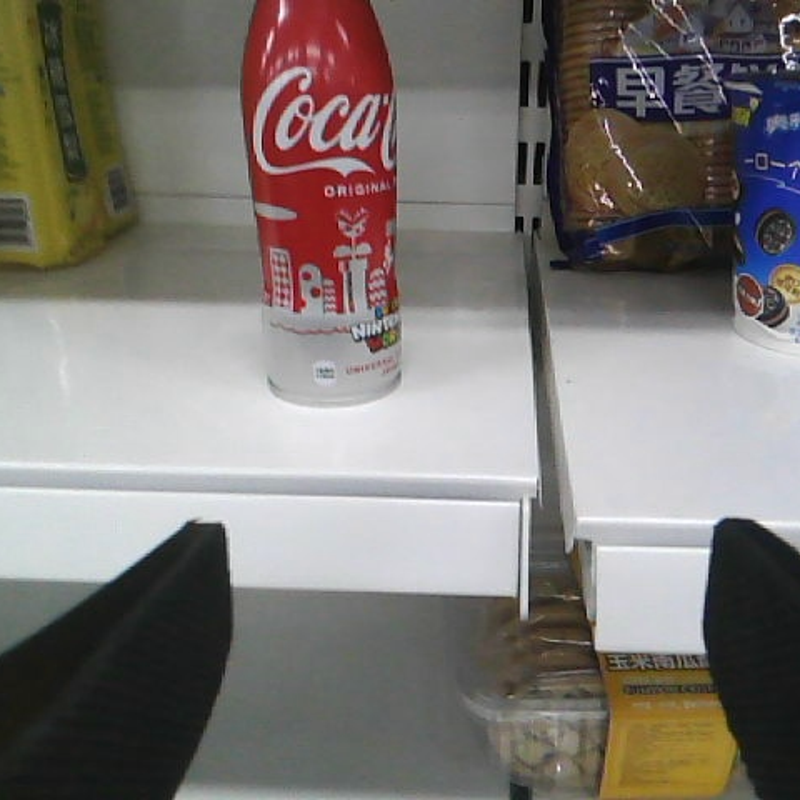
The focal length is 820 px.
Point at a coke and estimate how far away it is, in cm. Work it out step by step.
Location: (315, 79)
Endpoints: (254, 204), (395, 199)
Size in pixels = sqrt((395 - 254)^2 + (204 - 199)^2) = 141 px
Physical size ≈ 4.9 cm
Distance = focal length * physical size / size in pixels = 820 * 4.9 / 141 = 28.5 cm
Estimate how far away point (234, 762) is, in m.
0.52
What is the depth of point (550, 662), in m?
0.48
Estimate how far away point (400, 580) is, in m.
0.25
